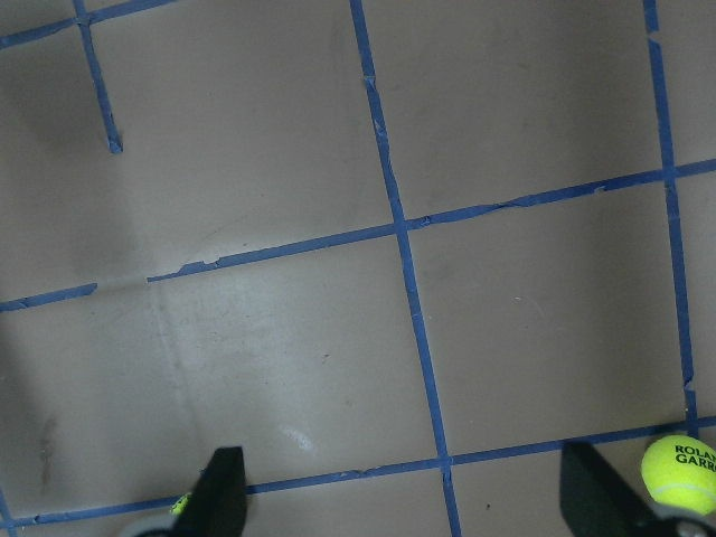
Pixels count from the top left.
camera to the surface at (498, 305) distance pls
Measure in m. ~0.484 metres.
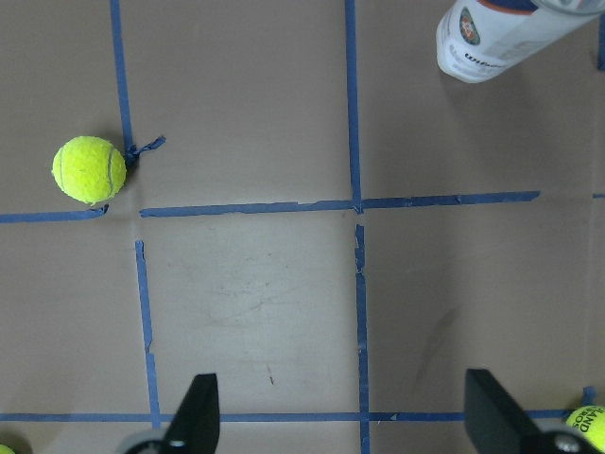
camera to the surface at (316, 190) distance pls
Measure in m. ~0.462 metres.
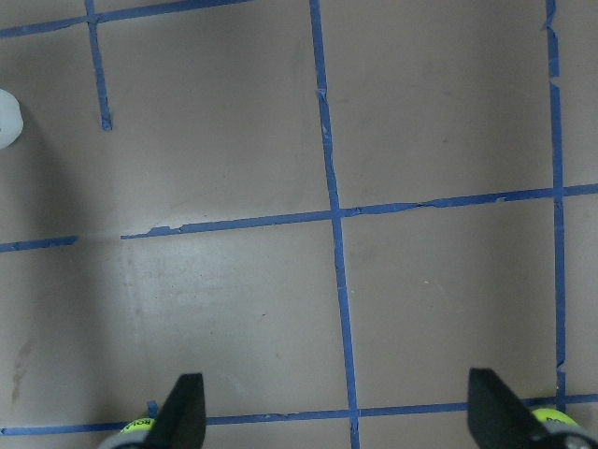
camera to the surface at (303, 305) distance pls
Measure in m. ~0.501 metres.
